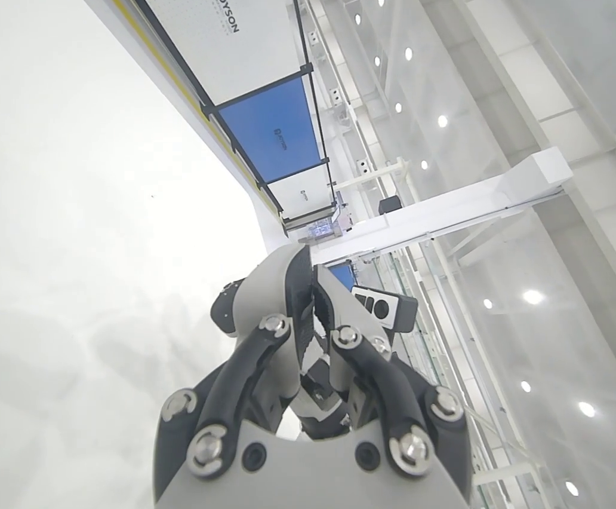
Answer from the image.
Pixel (607,82) and pixel (220,502): which of them is farther from the lens? Pixel (607,82)
Pixel (572,359) and pixel (58,459): which of them is farther from the lens? Pixel (572,359)
Pixel (550,285) and pixel (428,247): which of them is farther from the lens? Pixel (428,247)
If I'm looking through this camera, how far away is pixel (547,153)? No need to be exact. Write numbers in words. Two hundred sixty centimetres
Any idea how far pixel (428,247) is from pixel (220,502)? No need to be exact. Write numbers in words. Five hundred fourteen centimetres
